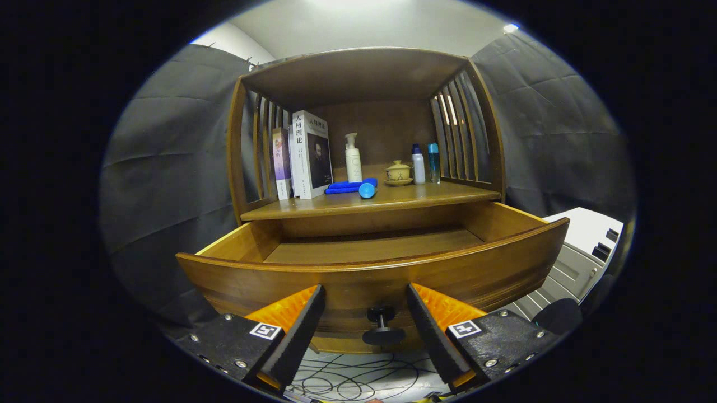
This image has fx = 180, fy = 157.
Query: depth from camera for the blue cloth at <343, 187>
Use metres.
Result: 0.499 m
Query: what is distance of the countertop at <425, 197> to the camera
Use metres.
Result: 0.316 m
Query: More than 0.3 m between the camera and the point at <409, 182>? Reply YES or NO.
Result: YES
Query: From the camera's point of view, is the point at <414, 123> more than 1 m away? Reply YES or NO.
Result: NO
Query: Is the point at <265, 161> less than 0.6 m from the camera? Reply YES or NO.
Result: YES
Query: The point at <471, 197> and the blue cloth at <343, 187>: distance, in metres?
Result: 0.330 m
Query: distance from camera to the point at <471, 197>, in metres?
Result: 0.290 m
